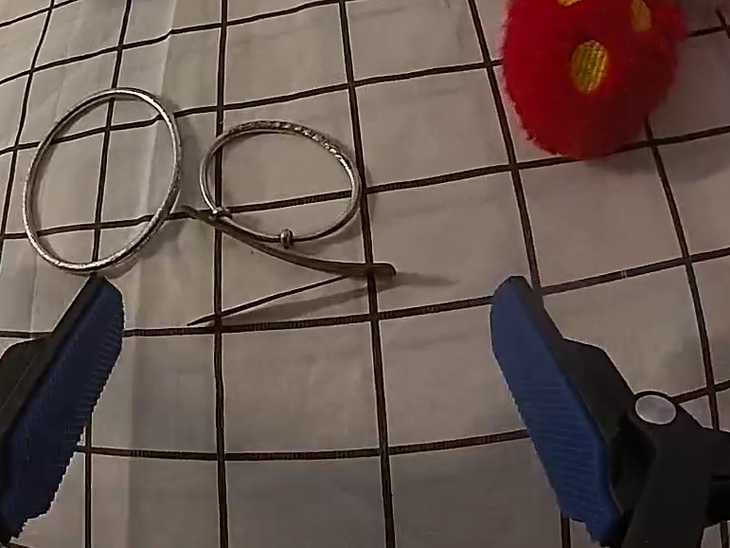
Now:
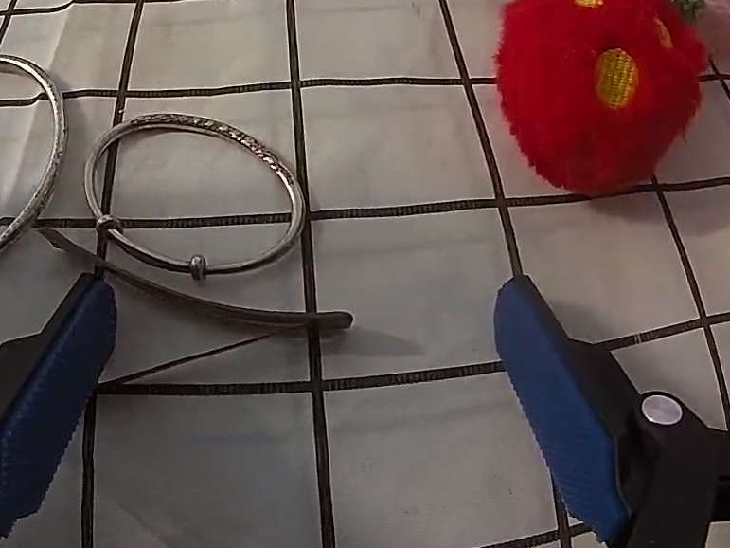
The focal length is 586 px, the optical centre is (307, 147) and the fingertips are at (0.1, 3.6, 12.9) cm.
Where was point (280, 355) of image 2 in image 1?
[349, 292]
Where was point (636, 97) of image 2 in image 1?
[607, 80]
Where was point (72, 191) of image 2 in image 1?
[192, 190]
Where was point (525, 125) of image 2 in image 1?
[523, 108]
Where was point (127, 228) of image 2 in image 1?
[234, 213]
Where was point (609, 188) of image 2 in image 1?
[597, 152]
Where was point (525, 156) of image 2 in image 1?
[526, 132]
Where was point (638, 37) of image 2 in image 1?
[614, 24]
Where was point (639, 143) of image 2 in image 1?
[617, 115]
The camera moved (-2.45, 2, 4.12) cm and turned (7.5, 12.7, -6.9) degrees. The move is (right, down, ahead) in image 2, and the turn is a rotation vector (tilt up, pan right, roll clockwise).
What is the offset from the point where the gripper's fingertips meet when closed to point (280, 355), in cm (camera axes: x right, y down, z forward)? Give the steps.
In image 1: (349, 292)
Lens distortion: small
With the camera's turn undone = (349, 292) rotated by (-7.5, -12.7, 6.9) degrees = (194, 375)
Shift in x = 194 - 280 = -86 px
Pixels from centre = 194 - 307 = -113 px
Depth = (focal length * move right - pixels from centre * move ahead) / shift = (586 * (-2.45) - (-113) * 4.12) / (-86) = (-1435.7 - (-465.56)) / (-86) = -970.14 / (-86) = 11.3 cm
Right of the camera ~ -0.5 cm
Down from the camera ~ 4.2 cm
Offset = (right, down, depth) - fingertips = (-0.5, 4.2, 11.3) - (0.1, 3.6, 12.9) = (-0.6, 0.6, -1.6) cm
If I closed now, would that point be between the fingertips? yes
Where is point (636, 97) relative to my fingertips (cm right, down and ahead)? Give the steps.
In image 1: (607, 80)
Lens distortion: significant, but it mostly cancels in the depth
With the camera's turn undone = (607, 80) rotated by (-7.5, -12.7, 6.9) degrees = (458, 185)
Shift in x = 458 - 636 = -178 px
Pixels from centre = 458 - 307 = 151 px
Depth = (focal length * move right - pixels from centre * move ahead) / shift = (586 * (-2.45) - 151 * 4.12) / (-178) = (-1435.7 - 622.12) / (-178) = -2057.82 / (-178) = 11.6 cm
Right of the camera ~ 7.4 cm
Down from the camera ~ -1.1 cm
Offset = (right, down, depth) - fingertips = (7.4, -1.1, 11.6) - (0.1, 3.6, 12.9) = (7.3, -4.7, -1.3) cm
If I closed now, would that point be between the fingertips? no
